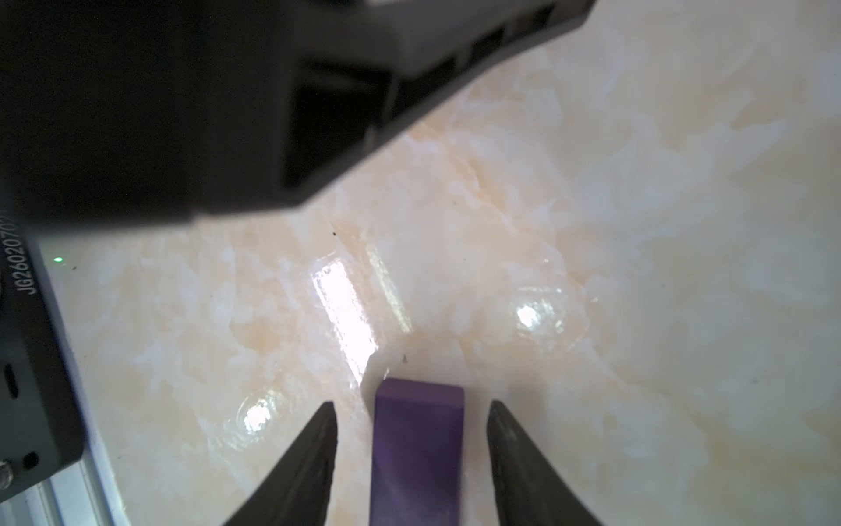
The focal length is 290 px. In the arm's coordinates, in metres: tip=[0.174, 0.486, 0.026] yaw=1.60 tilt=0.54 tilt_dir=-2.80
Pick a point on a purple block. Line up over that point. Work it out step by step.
Purple block: at (416, 455)
Spot straight below the gripper: (412, 420)
Offset right in the image ≈ 0.002 m
Offset up in the image ≈ -0.009 m
Image right, in the arm's axes = (cos(yaw), sin(yaw)) = (cos(1.60), sin(1.60)) = (-0.029, 1.000)
Image up, in the arm's axes = (-sin(yaw), cos(yaw)) = (-1.000, -0.029)
Move = offset right × image right + offset up × image up = 0.002 × (-0.029, 1.000) + (-0.009) × (-1.000, -0.029) = (0.009, 0.002) m
Target = tip + move = (0.174, 0.486) + (0.009, 0.002) = (0.183, 0.488) m
Distance to move = √(0.009² + 0.002²) = 0.009 m
Lined up to begin with (within 0.02 m)? 0.009 < 0.02, so yes
